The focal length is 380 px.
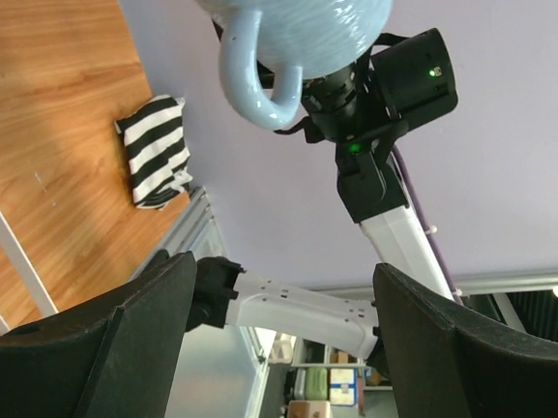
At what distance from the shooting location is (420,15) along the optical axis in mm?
578

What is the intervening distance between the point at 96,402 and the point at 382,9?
0.189 meters

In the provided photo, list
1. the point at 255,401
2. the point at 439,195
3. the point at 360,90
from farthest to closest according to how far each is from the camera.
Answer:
1. the point at 255,401
2. the point at 439,195
3. the point at 360,90

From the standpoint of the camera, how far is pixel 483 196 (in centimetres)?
69.8

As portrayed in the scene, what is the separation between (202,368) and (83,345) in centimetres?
69.5

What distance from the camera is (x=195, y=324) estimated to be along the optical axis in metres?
0.489

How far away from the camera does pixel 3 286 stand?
0.349 metres

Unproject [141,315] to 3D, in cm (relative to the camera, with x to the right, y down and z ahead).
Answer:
(-3.5, 2.7, 9.6)

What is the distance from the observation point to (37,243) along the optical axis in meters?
0.391

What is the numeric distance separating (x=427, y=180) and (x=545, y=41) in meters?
0.274

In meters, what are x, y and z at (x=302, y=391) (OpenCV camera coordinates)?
(0.235, 1.847, 3.766)

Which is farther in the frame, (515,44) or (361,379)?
(361,379)

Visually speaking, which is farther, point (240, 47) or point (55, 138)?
point (55, 138)

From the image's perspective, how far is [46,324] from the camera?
0.076 meters

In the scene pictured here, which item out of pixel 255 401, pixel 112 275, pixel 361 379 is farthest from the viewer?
pixel 361 379

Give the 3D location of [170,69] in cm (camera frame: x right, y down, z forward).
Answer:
(-19.5, -25.1, 68.4)

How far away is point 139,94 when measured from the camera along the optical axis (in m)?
0.612

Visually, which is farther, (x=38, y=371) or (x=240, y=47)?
(x=240, y=47)

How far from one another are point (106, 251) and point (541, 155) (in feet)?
2.331

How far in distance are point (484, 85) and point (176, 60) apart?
0.525 m

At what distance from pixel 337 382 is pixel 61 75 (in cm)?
393.1

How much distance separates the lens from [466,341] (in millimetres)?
71

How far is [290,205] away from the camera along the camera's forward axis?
78.7cm
